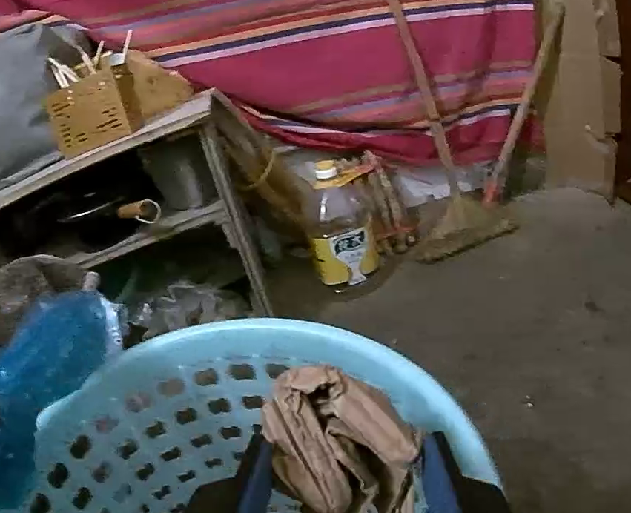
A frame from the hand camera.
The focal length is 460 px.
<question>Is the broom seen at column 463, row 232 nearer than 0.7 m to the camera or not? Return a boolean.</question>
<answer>false</answer>
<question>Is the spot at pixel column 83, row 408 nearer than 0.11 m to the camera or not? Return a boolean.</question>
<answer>false</answer>
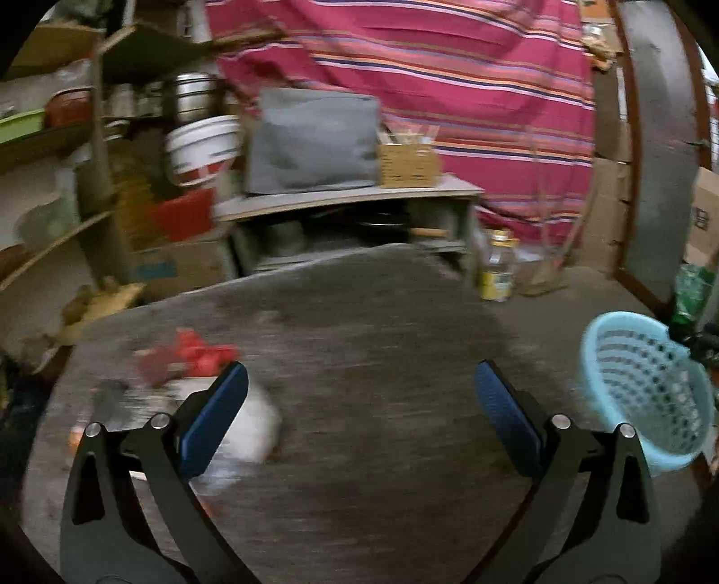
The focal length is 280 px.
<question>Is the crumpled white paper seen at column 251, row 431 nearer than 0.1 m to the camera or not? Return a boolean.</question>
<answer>false</answer>
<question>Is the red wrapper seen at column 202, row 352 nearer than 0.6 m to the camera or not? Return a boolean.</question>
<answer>true</answer>
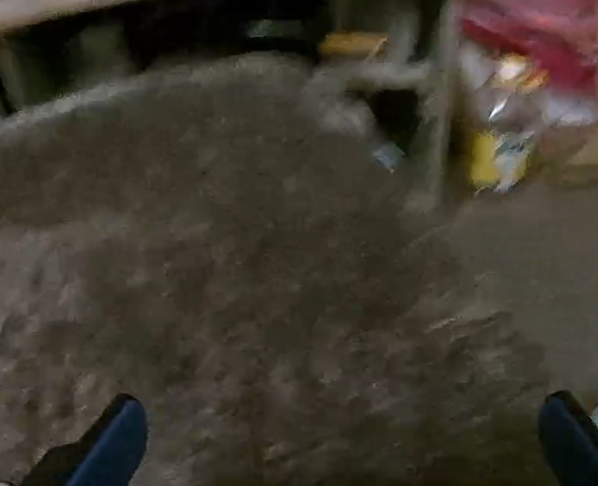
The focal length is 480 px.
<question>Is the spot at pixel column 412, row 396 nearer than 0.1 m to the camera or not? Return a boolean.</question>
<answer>false</answer>
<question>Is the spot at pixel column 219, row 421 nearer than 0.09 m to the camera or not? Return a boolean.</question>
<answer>false</answer>
